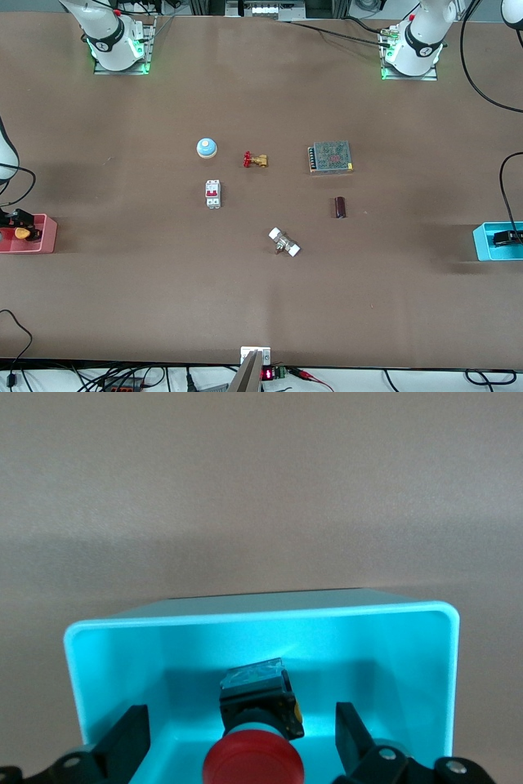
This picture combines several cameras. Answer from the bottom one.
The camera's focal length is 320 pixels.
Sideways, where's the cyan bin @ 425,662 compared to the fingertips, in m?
right 0.079m
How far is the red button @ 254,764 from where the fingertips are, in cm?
5.0cm
